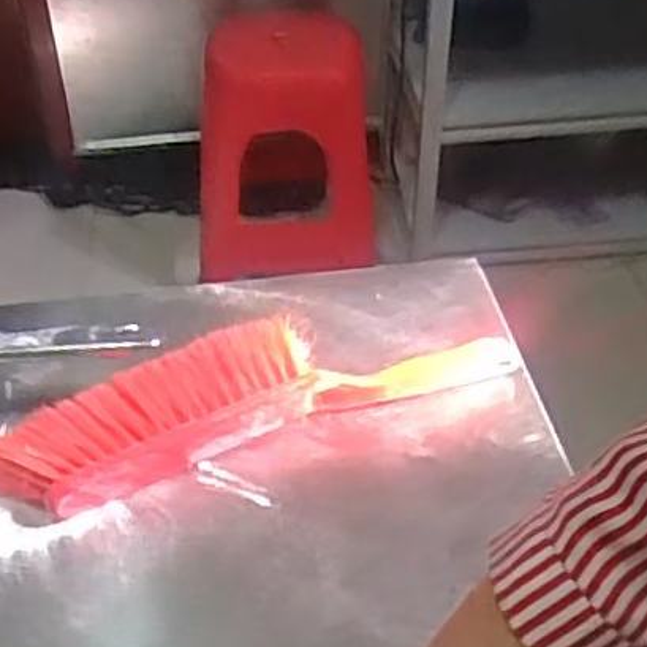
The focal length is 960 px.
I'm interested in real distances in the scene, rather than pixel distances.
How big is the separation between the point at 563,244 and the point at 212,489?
1886 millimetres

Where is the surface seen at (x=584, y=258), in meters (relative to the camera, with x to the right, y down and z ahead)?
(0.632, -0.152, 2.447)

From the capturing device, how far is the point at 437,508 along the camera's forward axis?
2.185 feet

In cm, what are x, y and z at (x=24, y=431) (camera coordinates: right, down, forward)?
(-21.2, 7.6, 66.3)

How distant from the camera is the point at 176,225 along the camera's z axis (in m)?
2.561

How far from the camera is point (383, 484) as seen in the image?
0.683m

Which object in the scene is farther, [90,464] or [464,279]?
[464,279]

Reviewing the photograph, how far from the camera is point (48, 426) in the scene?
66.0 cm

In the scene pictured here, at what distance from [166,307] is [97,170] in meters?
1.916

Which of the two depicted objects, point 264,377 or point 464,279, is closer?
point 264,377

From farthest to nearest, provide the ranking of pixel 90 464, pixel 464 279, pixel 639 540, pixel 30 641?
1. pixel 464 279
2. pixel 90 464
3. pixel 30 641
4. pixel 639 540

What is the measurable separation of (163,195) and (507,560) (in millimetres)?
2407

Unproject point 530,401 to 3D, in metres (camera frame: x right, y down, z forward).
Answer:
(0.155, 0.060, 0.744)

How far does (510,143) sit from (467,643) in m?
1.920

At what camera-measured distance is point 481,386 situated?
753 mm

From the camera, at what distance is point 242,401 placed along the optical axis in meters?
0.693

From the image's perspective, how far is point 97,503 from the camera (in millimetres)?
648

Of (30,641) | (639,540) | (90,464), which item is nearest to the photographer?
(639,540)

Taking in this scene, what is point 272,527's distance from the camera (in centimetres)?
65.1

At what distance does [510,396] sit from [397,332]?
0.106m

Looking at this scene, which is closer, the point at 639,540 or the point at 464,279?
the point at 639,540

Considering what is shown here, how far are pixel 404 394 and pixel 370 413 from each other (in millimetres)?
34

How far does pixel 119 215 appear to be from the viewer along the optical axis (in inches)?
101.76
